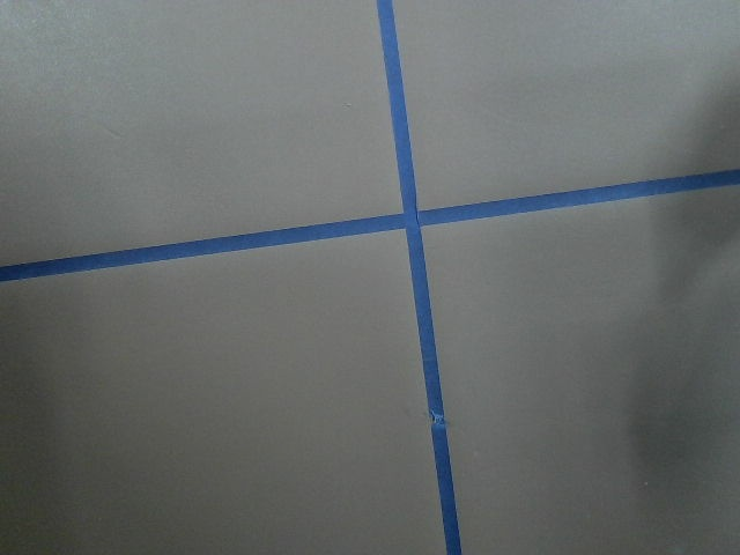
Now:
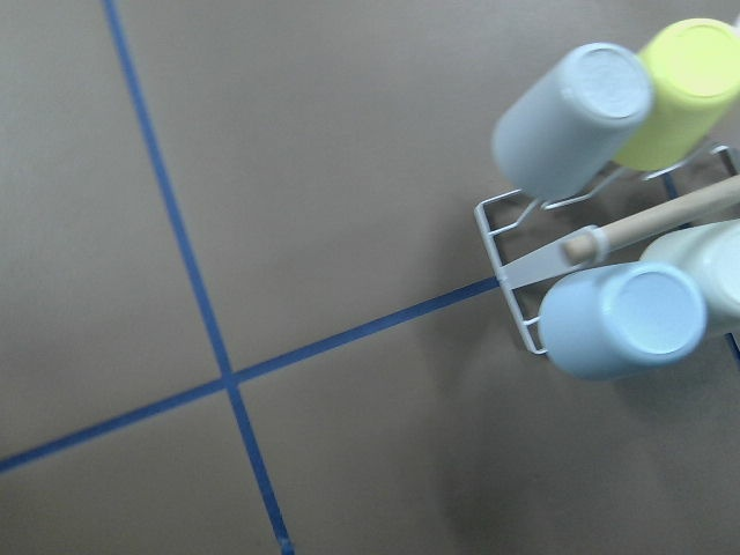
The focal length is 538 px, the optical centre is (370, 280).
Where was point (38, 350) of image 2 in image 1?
[192, 132]
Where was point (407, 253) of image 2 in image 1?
[668, 111]
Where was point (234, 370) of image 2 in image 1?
[419, 209]
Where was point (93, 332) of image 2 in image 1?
[260, 124]
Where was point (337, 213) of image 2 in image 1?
[592, 37]
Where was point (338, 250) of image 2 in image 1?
[581, 86]
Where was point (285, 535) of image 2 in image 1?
[439, 410]
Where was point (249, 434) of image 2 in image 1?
[422, 287]
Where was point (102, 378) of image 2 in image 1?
[262, 182]
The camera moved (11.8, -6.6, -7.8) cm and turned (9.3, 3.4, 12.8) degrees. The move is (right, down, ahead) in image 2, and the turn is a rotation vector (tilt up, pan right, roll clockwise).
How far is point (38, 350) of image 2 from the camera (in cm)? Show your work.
In image 1: (192, 132)
Lens distortion: small
Corrected for the turn = (192, 132) rotated by (-9.3, -3.4, -12.8) degrees = (142, 266)
Disparity in x = 142 − 38 = 104 px
Pixels from centre = 142 − 370 = -228 px
Depth = (focal length × move right − pixels from centre × move ahead) ÷ disparity = (538 × 11.8 − (-228) × (-7.8)) ÷ 104 = (6348.4 − 1778.4) ÷ 104 = 4570 ÷ 104 = 43.9 cm
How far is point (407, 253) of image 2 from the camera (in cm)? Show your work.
In image 1: (668, 111)
Lens distortion: small
Corrected for the turn = (668, 111) rotated by (-9.3, -3.4, -12.8) degrees = (584, 153)
Disparity in x = 584 − 407 = 177 px
Pixels from centre = 584 − 370 = 214 px
Depth = (focal length × move right − pixels from centre × move ahead) ÷ disparity = (538 × 11.8 − 214 × (-7.8)) ÷ 177 = (6348.4 − (-1669.2)) ÷ 177 = 8017.6 ÷ 177 = 45.3 cm
